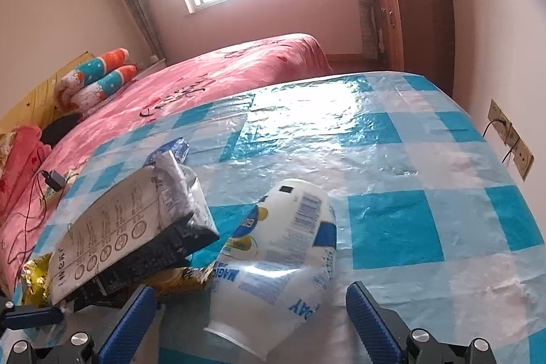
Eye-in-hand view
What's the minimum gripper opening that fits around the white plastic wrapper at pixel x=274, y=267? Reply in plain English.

Side to side, the width of the white plastic wrapper at pixel x=274, y=267 is about 5.9 cm.

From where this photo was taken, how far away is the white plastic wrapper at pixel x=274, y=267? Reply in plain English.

The picture puts the white plastic wrapper at pixel x=274, y=267 at a depth of 11.6 cm.

